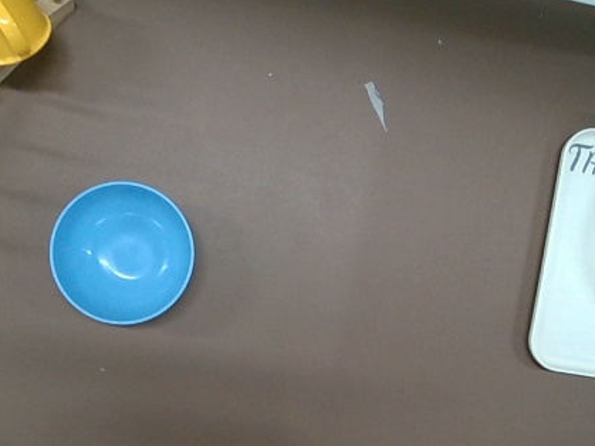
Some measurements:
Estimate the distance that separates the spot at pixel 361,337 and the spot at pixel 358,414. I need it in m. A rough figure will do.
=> Estimated: 0.08 meters.
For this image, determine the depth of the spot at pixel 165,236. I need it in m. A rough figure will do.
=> 0.54 meters from the camera.
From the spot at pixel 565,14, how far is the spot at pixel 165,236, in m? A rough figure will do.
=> My estimate is 0.49 meters.
